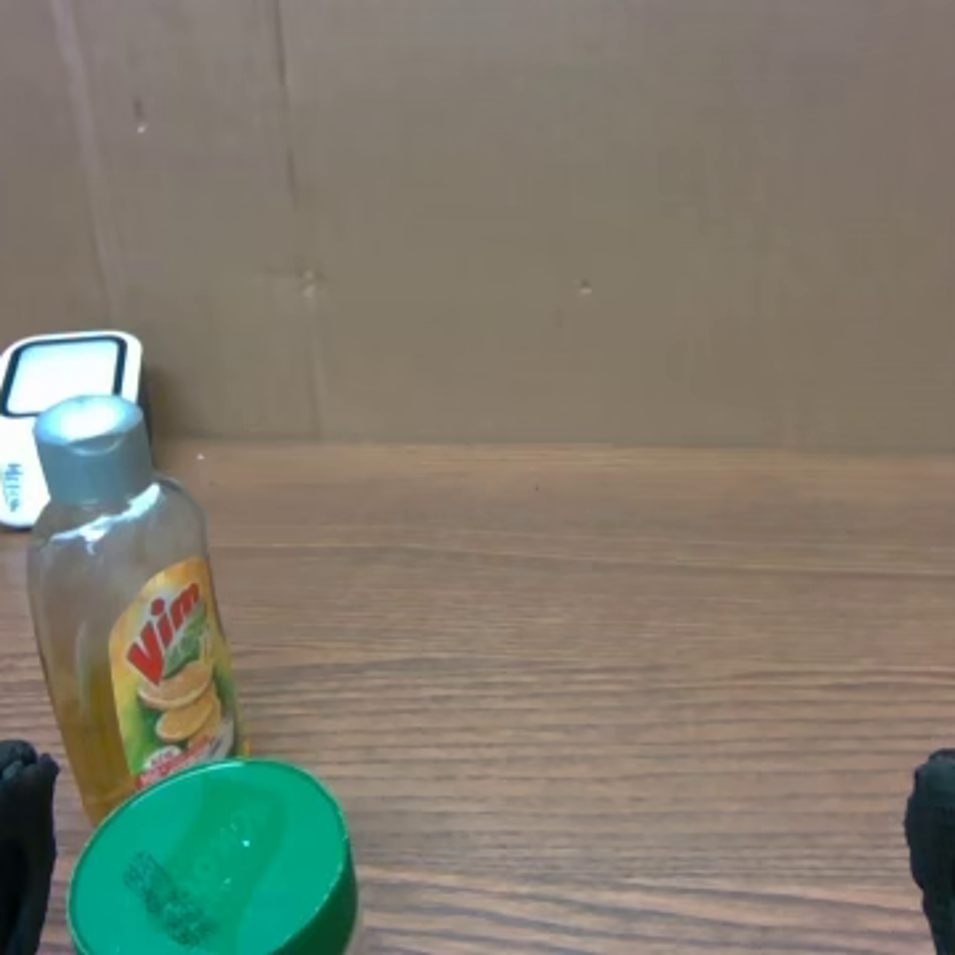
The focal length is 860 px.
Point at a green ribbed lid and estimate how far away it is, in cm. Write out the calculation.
Pixel: (216, 866)
Edge pixels: (80, 858), (351, 858)
Apparent size = 351 − 80 = 271 px
Actual size ≈ 6.6 cm
Distance = focal length × actual size ÷ apparent size = 860 × 6.6 ÷ 271 = 20.9 cm
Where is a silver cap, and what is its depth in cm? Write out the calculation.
Pixel: (91, 428)
Edge pixels: (85, 395), (101, 503)
Apparent size = √((101 − 85)² + (503 − 395)²) = 109 px
Actual size ≈ 3.3 cm
Distance = focal length × actual size ÷ apparent size = 860 × 3.3 ÷ 109 = 26.0 cm
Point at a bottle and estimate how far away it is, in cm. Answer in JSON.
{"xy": [120, 569], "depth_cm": 26.2}
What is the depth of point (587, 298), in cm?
58.8
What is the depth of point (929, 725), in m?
0.36
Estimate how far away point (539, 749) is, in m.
0.35
